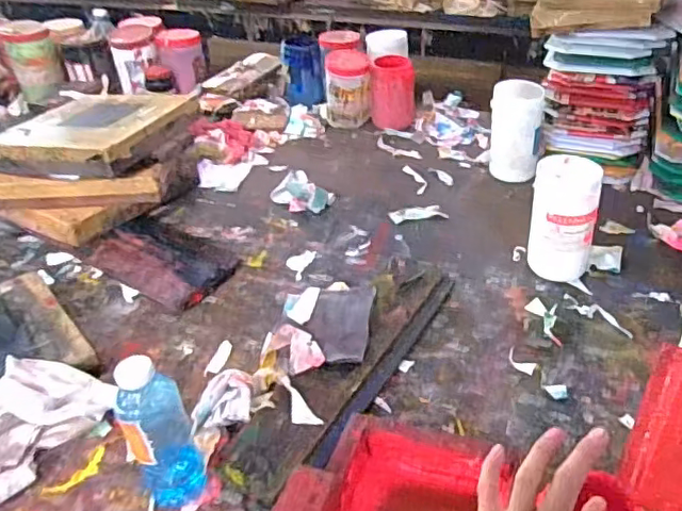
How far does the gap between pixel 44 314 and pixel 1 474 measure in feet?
0.766

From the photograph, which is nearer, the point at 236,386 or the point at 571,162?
the point at 236,386

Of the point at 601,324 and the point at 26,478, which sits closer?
the point at 26,478

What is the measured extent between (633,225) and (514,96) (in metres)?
0.323

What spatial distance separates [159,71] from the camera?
4.902 ft

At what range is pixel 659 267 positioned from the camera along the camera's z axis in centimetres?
90.7

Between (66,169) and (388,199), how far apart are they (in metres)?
0.542

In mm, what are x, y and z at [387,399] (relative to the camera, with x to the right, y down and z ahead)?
(62, 177, 765)

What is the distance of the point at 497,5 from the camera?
1.844 meters

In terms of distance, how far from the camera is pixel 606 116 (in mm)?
1057

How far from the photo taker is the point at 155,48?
148.3 cm

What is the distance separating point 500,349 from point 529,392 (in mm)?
81

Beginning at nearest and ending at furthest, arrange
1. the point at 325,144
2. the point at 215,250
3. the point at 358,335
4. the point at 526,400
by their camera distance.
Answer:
the point at 526,400
the point at 358,335
the point at 215,250
the point at 325,144

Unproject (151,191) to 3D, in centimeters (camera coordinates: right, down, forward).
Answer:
(-30.4, -11.2, 106.7)

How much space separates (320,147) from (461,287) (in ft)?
1.788

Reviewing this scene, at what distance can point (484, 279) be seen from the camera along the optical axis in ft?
3.054

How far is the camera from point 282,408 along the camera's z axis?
75.6cm

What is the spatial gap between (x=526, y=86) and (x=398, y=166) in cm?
30.6

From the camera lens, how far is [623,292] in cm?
87.7

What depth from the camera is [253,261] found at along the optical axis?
3.342 feet

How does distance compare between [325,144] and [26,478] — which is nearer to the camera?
[26,478]

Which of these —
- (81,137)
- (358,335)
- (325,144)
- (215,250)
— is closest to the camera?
(358,335)

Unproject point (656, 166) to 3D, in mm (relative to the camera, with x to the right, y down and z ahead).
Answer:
(580, -163, 1021)
